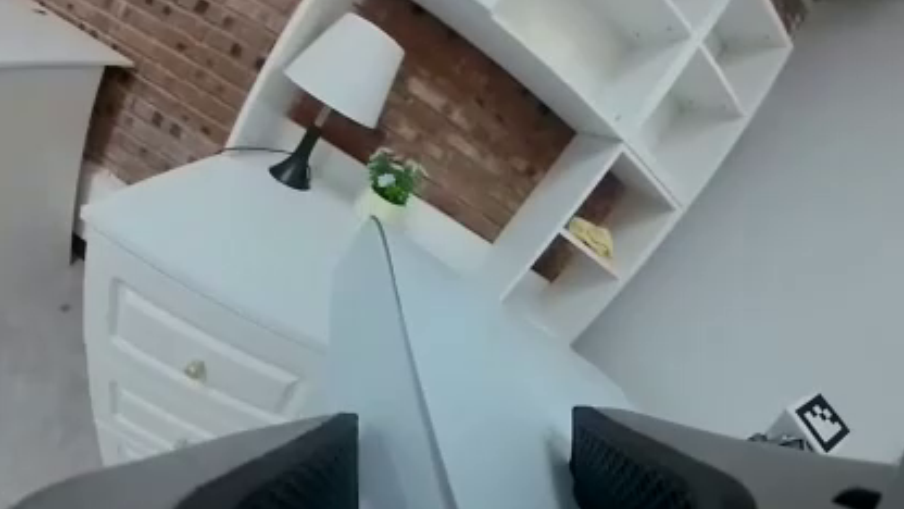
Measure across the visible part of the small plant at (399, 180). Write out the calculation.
Actual size ≈ 11.8 cm
Endpoints: (369, 163), (416, 191)
Size in pixels = √((416 - 369)² + (191 - 163)²) = 55 px
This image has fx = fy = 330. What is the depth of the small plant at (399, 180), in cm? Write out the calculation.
Distance from the camera = focal length × actual size / size in pixels = 330 × 11.8 / 55 = 70.8 cm
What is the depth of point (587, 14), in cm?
75.4
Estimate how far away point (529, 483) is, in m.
0.08
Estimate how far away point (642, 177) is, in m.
0.78
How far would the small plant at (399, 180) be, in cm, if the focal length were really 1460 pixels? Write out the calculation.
Distance from the camera = focal length × actual size / size in pixels = 1460 × 11.8 / 55 = 313.2 cm
